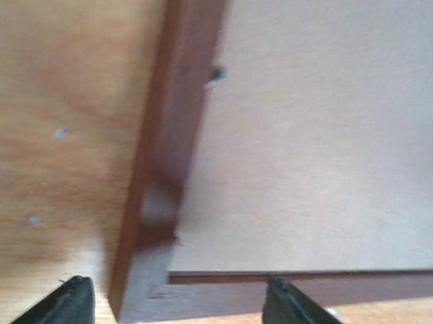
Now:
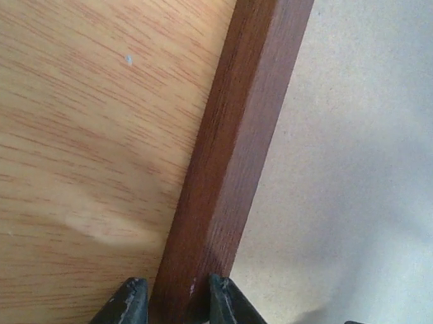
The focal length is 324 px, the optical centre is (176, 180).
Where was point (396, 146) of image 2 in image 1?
out of view
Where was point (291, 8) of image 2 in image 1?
out of view
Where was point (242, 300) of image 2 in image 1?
on the gripper
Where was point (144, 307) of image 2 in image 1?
on the gripper
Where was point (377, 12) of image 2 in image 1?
out of view
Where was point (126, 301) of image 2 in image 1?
on the gripper
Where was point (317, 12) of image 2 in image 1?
out of view
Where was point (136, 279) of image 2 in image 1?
on the gripper
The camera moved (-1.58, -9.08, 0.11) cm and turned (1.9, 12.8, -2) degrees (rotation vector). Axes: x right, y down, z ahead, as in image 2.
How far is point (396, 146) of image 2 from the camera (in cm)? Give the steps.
Match in image 1: out of view, so can't triangulate
Depth ≈ 17.6 cm
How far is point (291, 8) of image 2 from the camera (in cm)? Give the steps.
Match in image 1: out of view, so can't triangulate
Depth ≈ 8.7 cm
